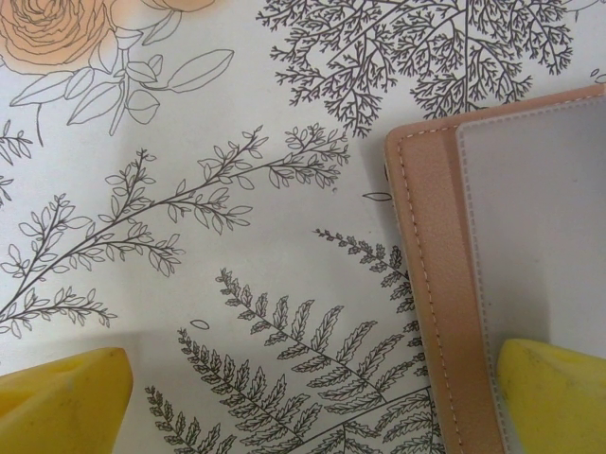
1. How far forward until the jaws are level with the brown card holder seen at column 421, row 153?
2.3 cm forward.
